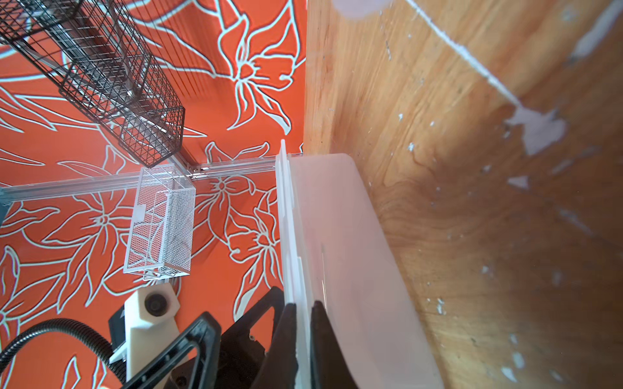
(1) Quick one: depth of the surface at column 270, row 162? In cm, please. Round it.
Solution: 74 centimeters
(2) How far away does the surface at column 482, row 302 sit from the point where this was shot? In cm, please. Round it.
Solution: 8 centimeters
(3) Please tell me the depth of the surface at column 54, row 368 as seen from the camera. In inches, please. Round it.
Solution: 20 inches
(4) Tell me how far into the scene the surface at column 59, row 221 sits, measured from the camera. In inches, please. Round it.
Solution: 26 inches
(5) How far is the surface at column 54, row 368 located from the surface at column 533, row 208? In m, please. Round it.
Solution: 0.90 meters
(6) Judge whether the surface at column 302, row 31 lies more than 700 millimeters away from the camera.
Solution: no
